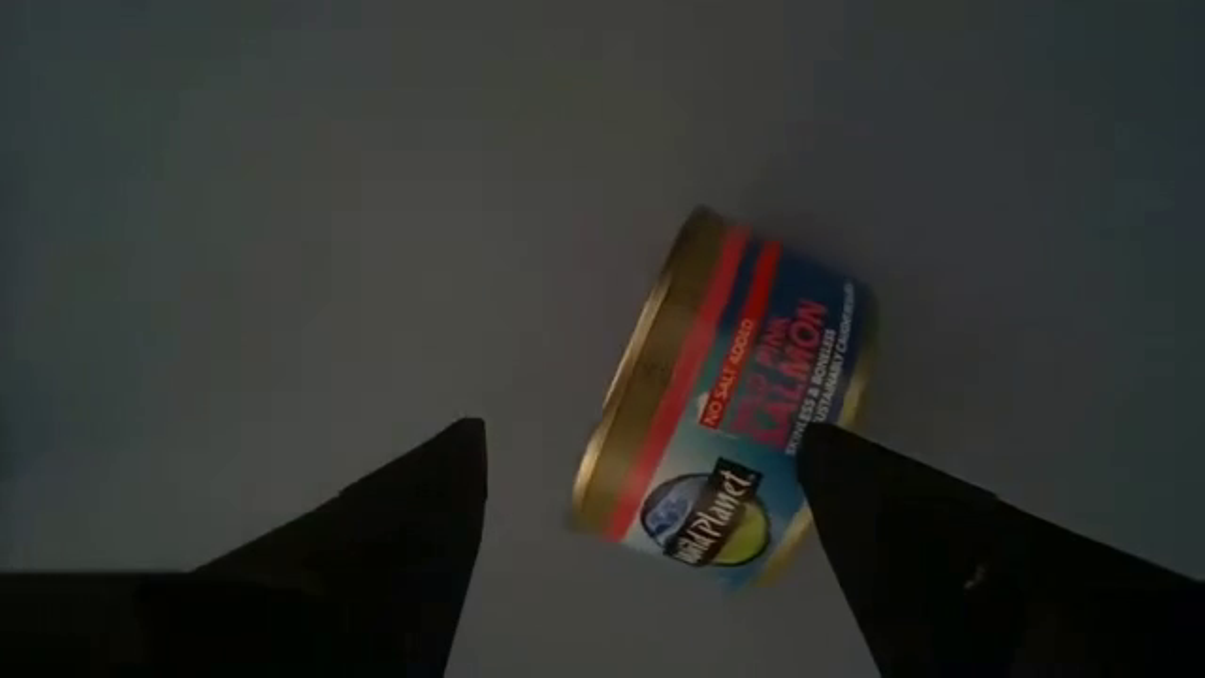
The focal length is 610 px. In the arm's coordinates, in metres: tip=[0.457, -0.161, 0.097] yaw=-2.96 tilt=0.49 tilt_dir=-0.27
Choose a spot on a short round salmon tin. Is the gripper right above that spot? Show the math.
Short round salmon tin: at (746, 356)
Going straight down, the gripper lands at: (692, 426)
Gap right in the picture ≈ 0.010 m
Gap up in the picture ≈ 0.013 m
Picture right, in the arm's axes = (cos(yaw), sin(yaw)) = (cos(-2.96), sin(-2.96)) = (-0.984, -0.181)
Picture up, in the arm's axes = (-sin(yaw), cos(yaw)) = (0.181, -0.984)
Move = gap right × picture right + gap up × picture up = 0.010 × (-0.984, -0.181) + 0.013 × (0.181, -0.984) = (-0.007, -0.015) m
Target = tip + move = (0.457, -0.161) + (-0.007, -0.015) = (0.450, -0.176) m
Length of the move = √((-0.007)² + (-0.015)²) = 0.017 m
Lined up (within 0.02 m)? 0.017 < 0.02, so yes
